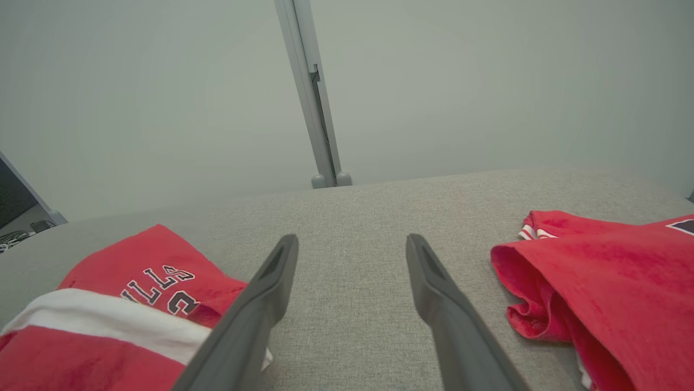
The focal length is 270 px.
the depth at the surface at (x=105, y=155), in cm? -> 76.3 centimeters
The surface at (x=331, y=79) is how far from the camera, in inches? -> 23.7 inches
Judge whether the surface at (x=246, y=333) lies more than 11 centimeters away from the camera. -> Nope
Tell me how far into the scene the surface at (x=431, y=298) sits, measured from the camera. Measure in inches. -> 3.1 inches
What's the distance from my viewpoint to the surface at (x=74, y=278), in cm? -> 19.1 centimeters
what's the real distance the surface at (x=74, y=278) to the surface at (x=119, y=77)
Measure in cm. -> 68.2 centimeters
